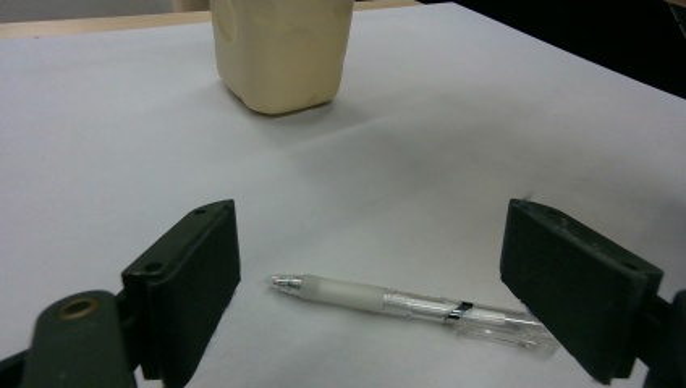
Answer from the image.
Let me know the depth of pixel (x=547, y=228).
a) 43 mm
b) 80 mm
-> b)
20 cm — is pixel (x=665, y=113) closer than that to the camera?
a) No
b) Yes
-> a)
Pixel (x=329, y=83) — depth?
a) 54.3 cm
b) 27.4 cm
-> b)
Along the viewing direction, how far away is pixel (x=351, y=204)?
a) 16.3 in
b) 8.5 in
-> b)
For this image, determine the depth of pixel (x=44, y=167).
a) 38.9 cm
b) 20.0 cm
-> b)
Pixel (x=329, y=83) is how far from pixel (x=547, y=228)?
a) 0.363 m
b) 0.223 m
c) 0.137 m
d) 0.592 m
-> b)
